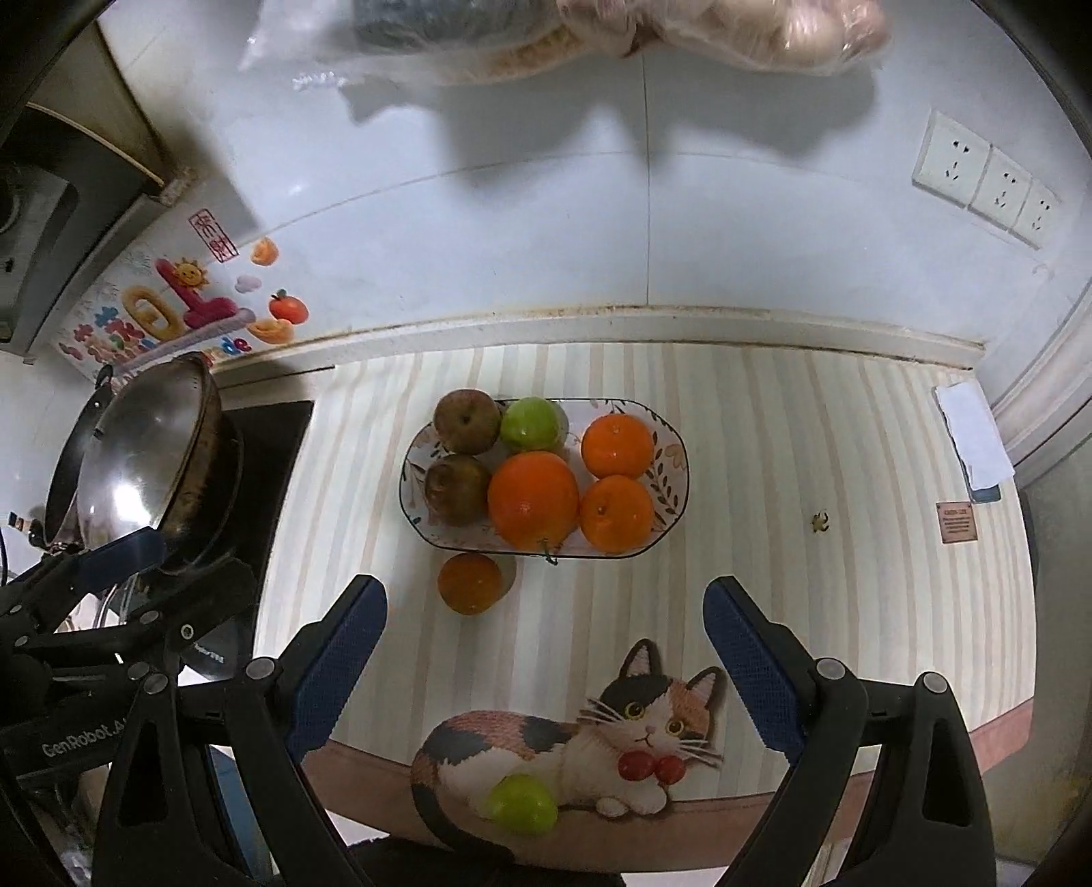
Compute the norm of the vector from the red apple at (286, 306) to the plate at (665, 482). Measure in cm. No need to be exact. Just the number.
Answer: 51
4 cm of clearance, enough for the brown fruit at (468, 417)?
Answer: No.
